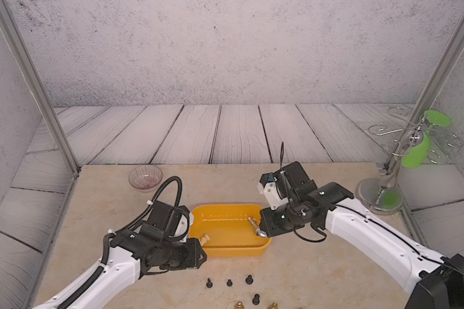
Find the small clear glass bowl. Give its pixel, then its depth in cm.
(145, 178), 118.3 cm
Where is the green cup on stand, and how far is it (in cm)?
(412, 158), 101.4 cm
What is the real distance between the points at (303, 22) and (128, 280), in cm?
78.2
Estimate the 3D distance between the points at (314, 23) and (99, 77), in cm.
63.2
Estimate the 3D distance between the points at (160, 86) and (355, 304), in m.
0.842
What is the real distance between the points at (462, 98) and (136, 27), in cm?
90.9
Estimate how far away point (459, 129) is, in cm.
92.8
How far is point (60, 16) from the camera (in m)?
0.873
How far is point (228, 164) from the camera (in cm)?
126.5
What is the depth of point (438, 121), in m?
0.960
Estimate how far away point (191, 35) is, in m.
0.916
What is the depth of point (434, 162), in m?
0.853
